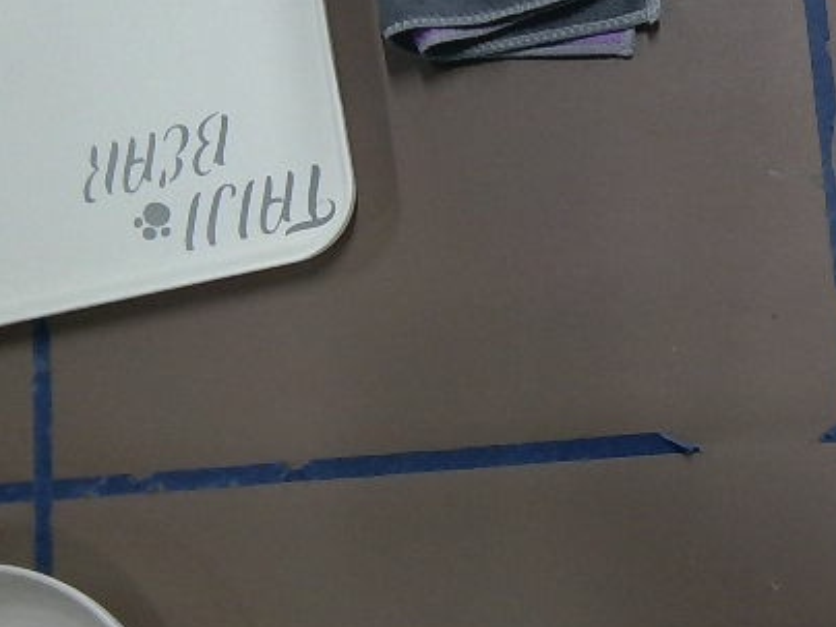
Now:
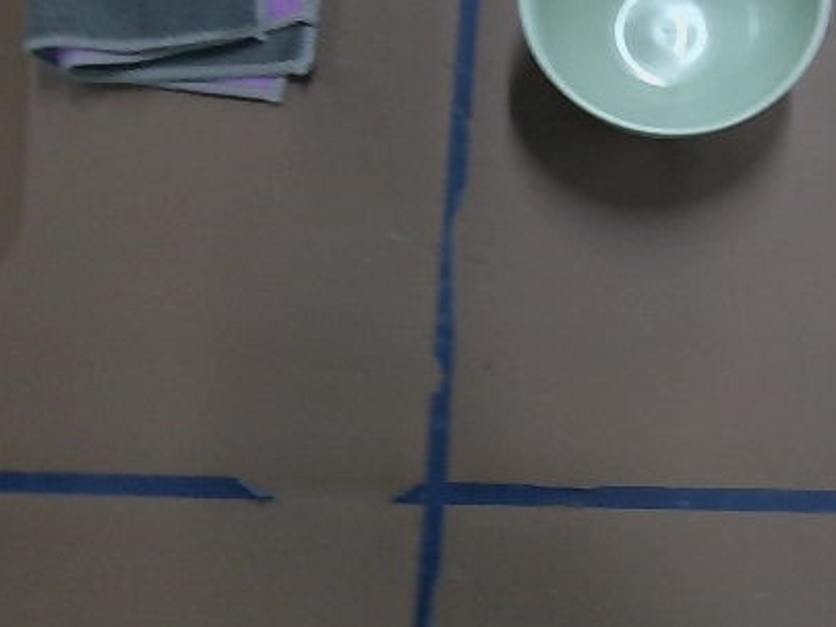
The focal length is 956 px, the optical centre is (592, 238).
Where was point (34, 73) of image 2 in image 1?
[384, 63]
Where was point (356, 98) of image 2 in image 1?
[710, 39]
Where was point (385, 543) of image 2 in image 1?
[821, 484]
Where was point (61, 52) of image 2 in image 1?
[417, 34]
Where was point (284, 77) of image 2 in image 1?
[633, 29]
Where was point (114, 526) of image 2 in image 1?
[544, 495]
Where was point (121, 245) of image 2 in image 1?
[500, 218]
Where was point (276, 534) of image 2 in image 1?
[707, 487]
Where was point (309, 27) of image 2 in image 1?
out of view
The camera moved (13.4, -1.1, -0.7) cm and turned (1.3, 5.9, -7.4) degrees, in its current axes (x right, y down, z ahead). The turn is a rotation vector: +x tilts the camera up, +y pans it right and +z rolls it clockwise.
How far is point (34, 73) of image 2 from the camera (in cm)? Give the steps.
Match in image 1: (384, 63)
Lens distortion: small
Without the rotation = (384, 63) rotated by (-1.3, -5.9, 7.4) degrees = (303, 49)
Parallax in x = 303 - 34 = 269 px
Pixels from centre = 303 - 592 = -289 px
Depth = (focal length × move right - pixels from centre × move ahead) / parallax = (956 × 13.4 - (-289) × (-0.7)) / 269 = (12810.4 - 202.3) / 269 = 12608.1 / 269 = 46.9 cm
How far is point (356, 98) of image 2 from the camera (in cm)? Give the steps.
Match in image 1: (710, 39)
Lens distortion: small
Without the rotation = (710, 39) rotated by (-1.3, -5.9, 7.4) degrees = (634, 73)
Parallax in x = 634 - 356 = 278 px
Pixels from centre = 634 - 592 = 42 px
Depth = (focal length × move right - pixels from centre × move ahead) / parallax = (956 × 13.4 - 42 × (-0.7)) / 278 = (12810.4 - (-29.4)) / 278 = 12839.8 / 278 = 46.2 cm
